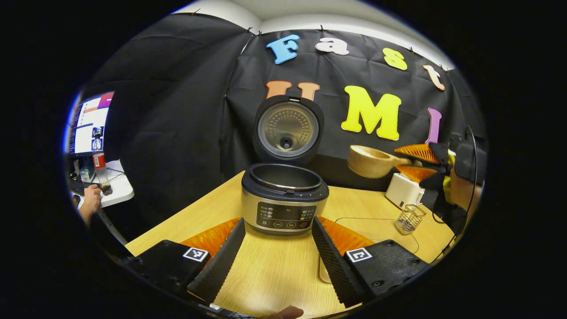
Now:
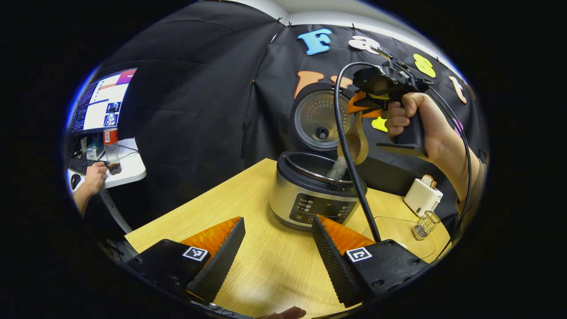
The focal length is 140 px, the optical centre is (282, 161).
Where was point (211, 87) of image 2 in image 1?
[185, 105]
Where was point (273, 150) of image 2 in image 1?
[249, 162]
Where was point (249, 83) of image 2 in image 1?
[221, 99]
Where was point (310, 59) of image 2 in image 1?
[278, 68]
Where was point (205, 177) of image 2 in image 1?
[189, 192]
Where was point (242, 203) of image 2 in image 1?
[220, 214]
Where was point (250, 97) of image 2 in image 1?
[223, 112]
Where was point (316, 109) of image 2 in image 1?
[278, 121]
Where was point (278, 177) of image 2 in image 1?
[242, 189]
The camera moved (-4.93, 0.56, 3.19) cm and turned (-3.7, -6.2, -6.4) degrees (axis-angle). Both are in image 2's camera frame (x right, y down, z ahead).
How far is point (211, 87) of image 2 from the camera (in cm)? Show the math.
Same point in image 1: (185, 105)
Lens distortion: too large to triangulate
Depth by eye ≈ 58.8 cm
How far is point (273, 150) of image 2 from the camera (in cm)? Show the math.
Same point in image 1: (249, 162)
Lens distortion: small
Without the rotation = (249, 162) rotated by (3.7, 6.2, 6.4) degrees = (265, 150)
Shift in x = 265 - 273 = -8 px, too small to triangulate
Depth by eye ≈ 80.6 cm
